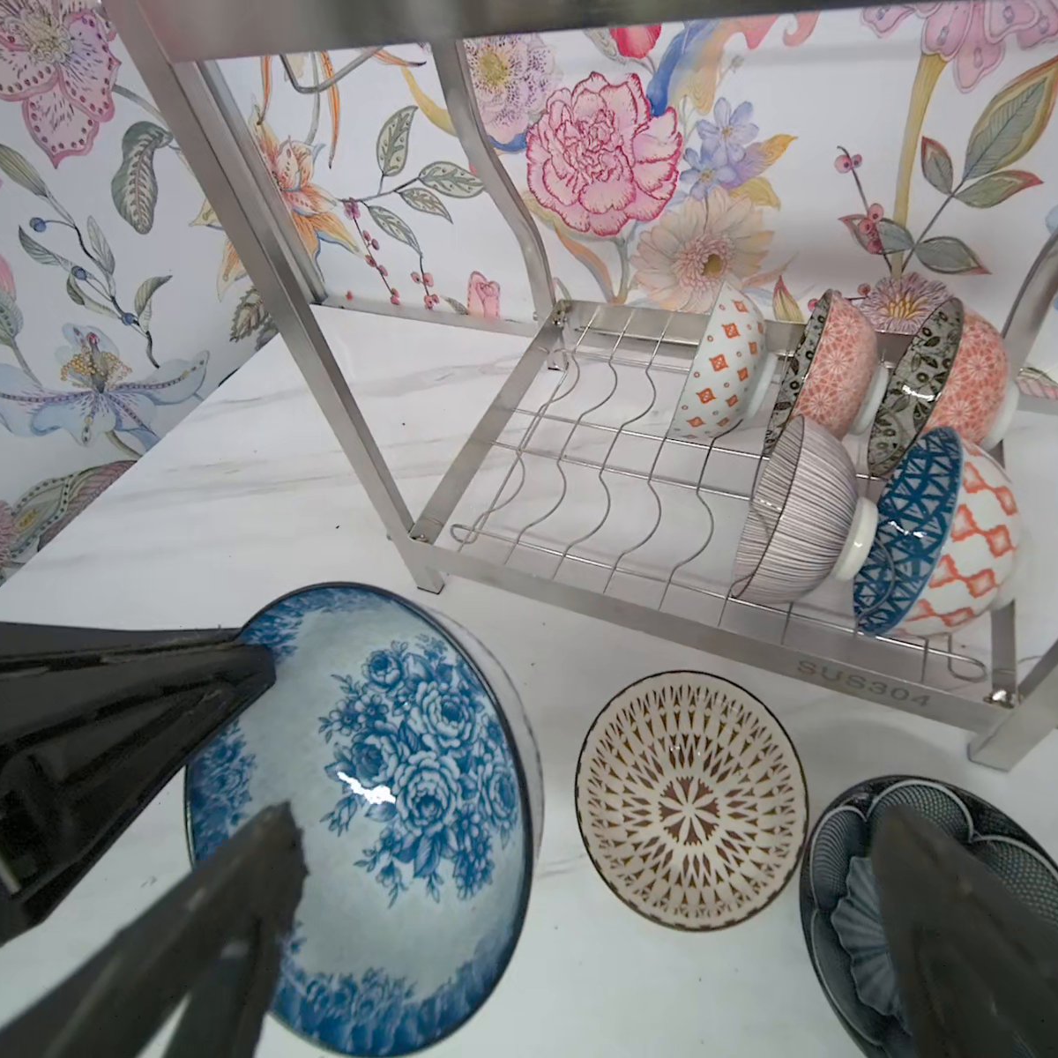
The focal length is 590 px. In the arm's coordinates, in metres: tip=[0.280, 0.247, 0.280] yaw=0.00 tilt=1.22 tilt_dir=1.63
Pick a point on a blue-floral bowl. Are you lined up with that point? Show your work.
Blue-floral bowl: at (388, 736)
Going straight down, the gripper lands at: (659, 1002)
Error right in the picture ~ -0.083 m
Error up in the picture ~ 0.060 m
Picture right, in the arm's axes = (cos(yaw), sin(yaw)) = (cos(0.00), sin(0.00)) = (1.000, 0.000)
Picture up, in the arm's axes = (-sin(yaw), cos(yaw)) = (0.000, 1.000)
Move = error right * picture right + error up * picture up = -0.083 * (1.000, 0.000) + 0.060 * (0.000, 1.000) = (-0.083, 0.060) m
Target = tip + move = (0.280, 0.247) + (-0.083, 0.060) = (0.197, 0.307) m
Distance to move = sqrt((-0.083)**2 + 0.060**2) = 0.102 m
Lined up (within 0.02 m)? 0.102 >= 0.02, so no
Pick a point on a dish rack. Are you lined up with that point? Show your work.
Dish rack: at (588, 512)
Going straight down, the gripper lands at: (659, 1002)
Error right in the picture ~ -0.028 m
Error up in the picture ~ 0.300 m
Picture right, in the arm's axes = (cos(yaw), sin(yaw)) = (cos(0.00), sin(0.00)) = (1.000, 0.000)
Picture up, in the arm's axes = (-sin(yaw), cos(yaw)) = (0.000, 1.000)
Move = error right * picture right + error up * picture up = -0.028 * (1.000, 0.000) + 0.300 * (0.000, 1.000) = (-0.028, 0.300) m
Target = tip + move = (0.280, 0.247) + (-0.028, 0.300) = (0.252, 0.547) m
Distance to move = sqrt((-0.028)**2 + 0.300**2) = 0.301 m
Lined up (within 0.02 m)? 0.301 >= 0.02, so no
